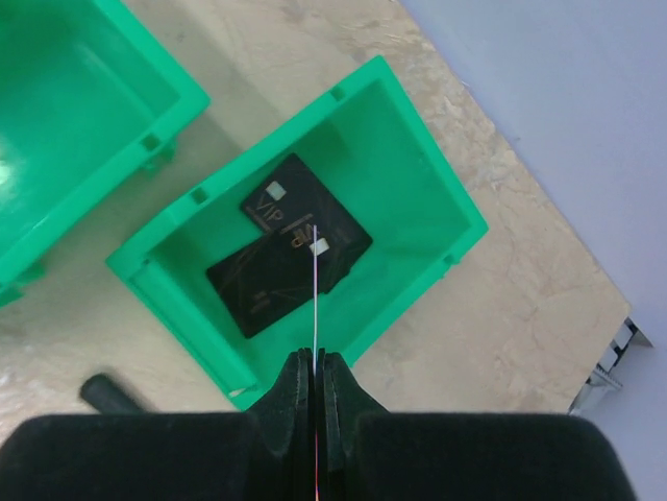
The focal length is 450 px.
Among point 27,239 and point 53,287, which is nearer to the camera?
point 27,239

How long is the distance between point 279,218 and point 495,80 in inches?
7.58

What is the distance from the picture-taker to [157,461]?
0.031 metres

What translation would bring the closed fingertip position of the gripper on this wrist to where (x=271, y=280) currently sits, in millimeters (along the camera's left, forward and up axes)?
(36, 155, 18)

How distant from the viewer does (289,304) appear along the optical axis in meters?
0.306

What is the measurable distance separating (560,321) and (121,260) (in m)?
0.362

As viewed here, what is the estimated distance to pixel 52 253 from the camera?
25.6 centimetres

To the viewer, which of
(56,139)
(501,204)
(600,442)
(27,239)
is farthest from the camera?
(501,204)

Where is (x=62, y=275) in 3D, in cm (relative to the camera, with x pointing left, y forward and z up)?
(15.8, 25.8, -1.4)

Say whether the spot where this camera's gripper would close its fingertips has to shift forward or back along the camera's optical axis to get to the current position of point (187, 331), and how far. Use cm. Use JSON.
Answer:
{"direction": "forward", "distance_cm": 10.5}

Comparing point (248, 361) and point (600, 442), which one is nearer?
point (600, 442)

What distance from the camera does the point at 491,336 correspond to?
1.237ft

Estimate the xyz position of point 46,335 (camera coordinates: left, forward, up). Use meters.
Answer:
(0.167, 0.256, -0.049)

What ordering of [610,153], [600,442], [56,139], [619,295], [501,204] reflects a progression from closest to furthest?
1. [600,442]
2. [56,139]
3. [610,153]
4. [501,204]
5. [619,295]

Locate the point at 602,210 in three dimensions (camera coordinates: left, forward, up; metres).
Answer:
(-0.216, 0.366, 0.032)

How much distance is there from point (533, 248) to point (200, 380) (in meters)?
0.289

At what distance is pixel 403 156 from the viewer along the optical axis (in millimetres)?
275

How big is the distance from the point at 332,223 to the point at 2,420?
230mm

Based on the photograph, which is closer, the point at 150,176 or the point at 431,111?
the point at 150,176

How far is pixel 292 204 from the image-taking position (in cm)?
30.5

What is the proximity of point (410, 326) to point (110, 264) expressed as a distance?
0.704 feet

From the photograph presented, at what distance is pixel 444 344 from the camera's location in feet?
1.181

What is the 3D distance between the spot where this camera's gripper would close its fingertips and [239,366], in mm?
122

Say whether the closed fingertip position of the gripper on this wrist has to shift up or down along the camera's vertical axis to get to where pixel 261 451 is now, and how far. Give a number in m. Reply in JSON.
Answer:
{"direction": "up", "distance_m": 0.019}

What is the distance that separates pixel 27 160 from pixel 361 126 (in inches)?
7.70

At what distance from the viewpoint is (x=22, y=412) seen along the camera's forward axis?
0.252 m

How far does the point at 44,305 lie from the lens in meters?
0.255
